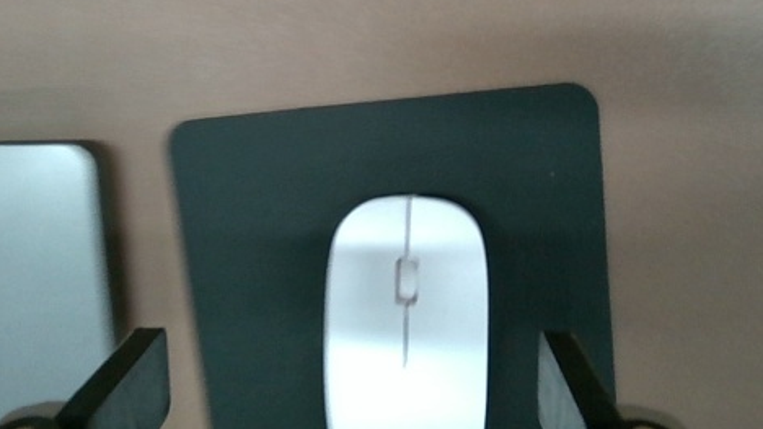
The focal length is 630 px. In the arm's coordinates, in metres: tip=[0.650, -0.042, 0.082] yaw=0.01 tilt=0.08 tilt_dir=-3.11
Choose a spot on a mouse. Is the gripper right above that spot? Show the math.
Mouse: at (405, 336)
Spot straight below the gripper: (379, 281)
Error right in the image ≈ 0.009 m
Error up in the image ≈ -0.020 m
Image right, in the arm's axes = (cos(yaw), sin(yaw)) = (cos(0.01), sin(0.01)) = (1.000, 0.010)
Image up, in the arm's axes = (-sin(yaw), cos(yaw)) = (-0.010, 1.000)
Move = error right * image right + error up * image up = 0.009 * (1.000, 0.010) + (-0.020) * (-0.010, 1.000) = (0.009, -0.020) m
Target = tip + move = (0.650, -0.042) + (0.009, -0.020) = (0.659, -0.062) m
Length of the move = sqrt(0.009^2 + (-0.020)^2) = 0.022 m
Lined up (within 0.02 m)? 0.022 >= 0.02, so no
